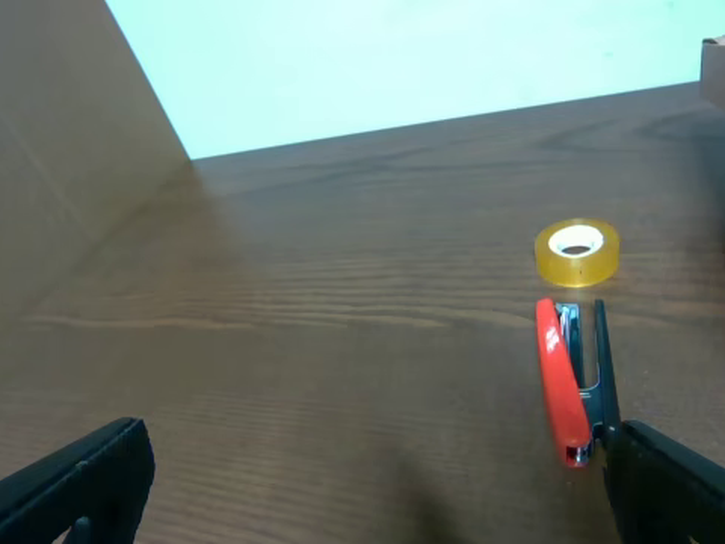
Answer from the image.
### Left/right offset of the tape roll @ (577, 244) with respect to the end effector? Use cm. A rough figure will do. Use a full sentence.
The sideways correction needed to align the end effector with the tape roll @ (577, 244) is 14 cm right.

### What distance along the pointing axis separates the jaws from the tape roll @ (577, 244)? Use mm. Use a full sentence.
Looking down the gripper's axis, the fingertips are behind the tape roll @ (577, 244) by 246 mm.

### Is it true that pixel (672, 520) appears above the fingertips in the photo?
No.

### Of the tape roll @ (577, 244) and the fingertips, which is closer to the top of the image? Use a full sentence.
The tape roll @ (577, 244) is closer to the top edge than the fingertips.

